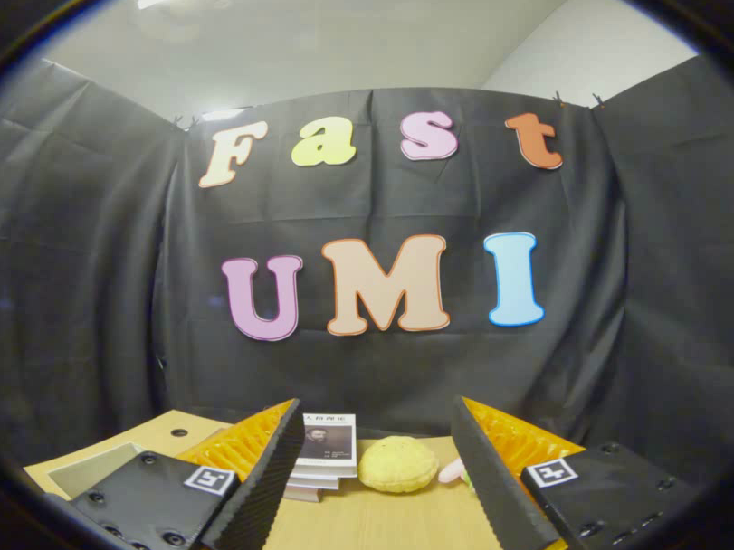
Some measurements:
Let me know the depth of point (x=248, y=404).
Roughly 92.5 centimetres.
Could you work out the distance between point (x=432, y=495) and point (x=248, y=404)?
Roughly 75.3 centimetres.
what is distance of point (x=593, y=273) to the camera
Roughly 73.1 centimetres.
